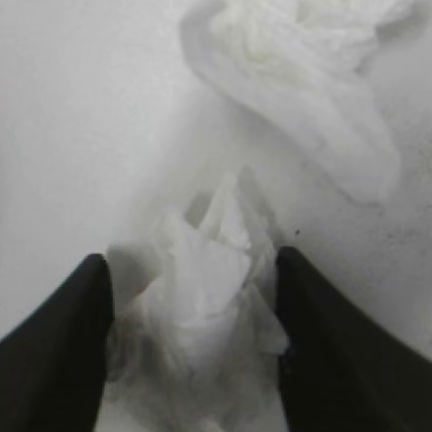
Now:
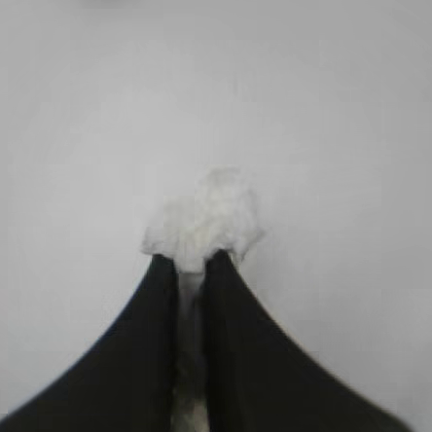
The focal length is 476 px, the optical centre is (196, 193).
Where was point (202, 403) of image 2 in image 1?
moved
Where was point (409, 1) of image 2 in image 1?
out of view
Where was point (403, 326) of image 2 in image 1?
out of view
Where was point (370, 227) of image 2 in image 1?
out of view
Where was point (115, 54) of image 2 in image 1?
out of view
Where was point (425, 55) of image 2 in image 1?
out of view
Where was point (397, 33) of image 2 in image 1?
out of view
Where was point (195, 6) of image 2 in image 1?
out of view
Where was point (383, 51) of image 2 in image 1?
out of view
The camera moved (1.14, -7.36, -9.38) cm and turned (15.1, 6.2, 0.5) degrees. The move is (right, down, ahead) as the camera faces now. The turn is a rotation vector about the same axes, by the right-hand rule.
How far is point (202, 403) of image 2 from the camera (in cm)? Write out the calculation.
In image 1: it moved, so can't triangulate
Estimated depth ≈ 11.3 cm
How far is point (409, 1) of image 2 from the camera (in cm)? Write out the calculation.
In image 1: out of view, so can't triangulate
Estimated depth ≈ 20.0 cm
